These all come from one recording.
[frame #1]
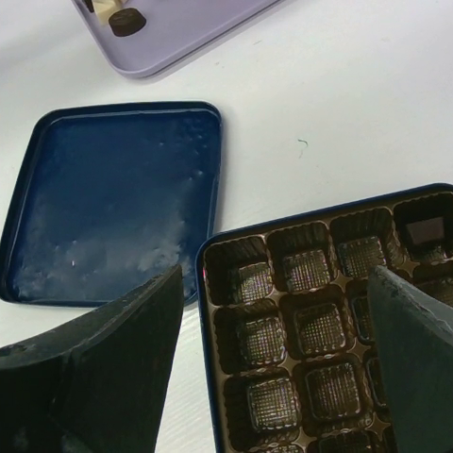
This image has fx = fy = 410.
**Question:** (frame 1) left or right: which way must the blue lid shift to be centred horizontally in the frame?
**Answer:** right

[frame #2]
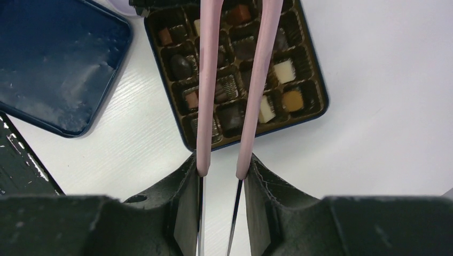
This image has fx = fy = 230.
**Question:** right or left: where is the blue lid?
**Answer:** left

